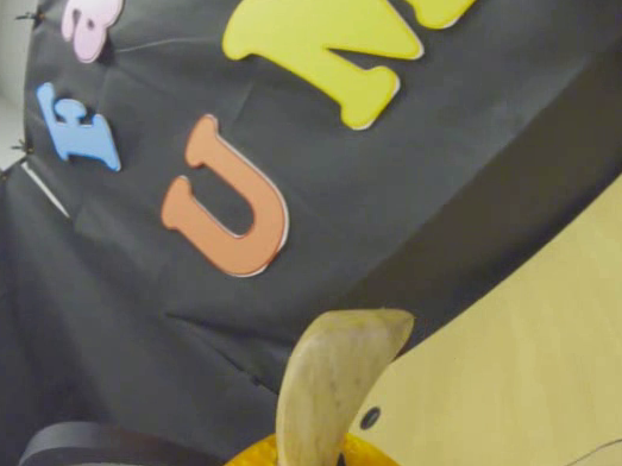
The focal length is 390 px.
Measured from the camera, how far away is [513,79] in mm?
445

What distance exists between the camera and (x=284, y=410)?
96 mm

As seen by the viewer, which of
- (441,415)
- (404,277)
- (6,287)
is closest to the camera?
(441,415)

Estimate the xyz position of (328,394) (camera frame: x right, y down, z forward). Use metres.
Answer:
(0.005, 0.048, 0.095)

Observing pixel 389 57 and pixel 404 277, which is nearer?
pixel 389 57

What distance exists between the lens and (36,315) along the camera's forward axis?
93.0 cm

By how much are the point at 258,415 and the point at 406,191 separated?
82.5 cm

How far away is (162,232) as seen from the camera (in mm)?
939

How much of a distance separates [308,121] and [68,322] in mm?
912

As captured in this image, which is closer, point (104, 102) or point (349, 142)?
point (349, 142)

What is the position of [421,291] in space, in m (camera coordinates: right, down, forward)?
(0.211, 0.121, 0.713)

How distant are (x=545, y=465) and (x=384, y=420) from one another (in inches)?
14.96

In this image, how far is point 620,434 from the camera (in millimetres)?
218

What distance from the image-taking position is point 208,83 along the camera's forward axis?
65.1 cm

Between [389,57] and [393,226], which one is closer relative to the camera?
[389,57]

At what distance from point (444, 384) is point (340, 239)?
0.34 m

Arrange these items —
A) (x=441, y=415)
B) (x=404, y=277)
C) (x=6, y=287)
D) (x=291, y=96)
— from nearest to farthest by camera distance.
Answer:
(x=441, y=415), (x=291, y=96), (x=404, y=277), (x=6, y=287)

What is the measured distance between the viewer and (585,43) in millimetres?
366

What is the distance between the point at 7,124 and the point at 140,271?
34.90 inches

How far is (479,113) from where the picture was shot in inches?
19.47

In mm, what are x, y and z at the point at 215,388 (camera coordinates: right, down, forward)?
(-268, 484, 992)

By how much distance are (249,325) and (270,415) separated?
0.34 m

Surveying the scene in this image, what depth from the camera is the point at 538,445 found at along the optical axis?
300 mm
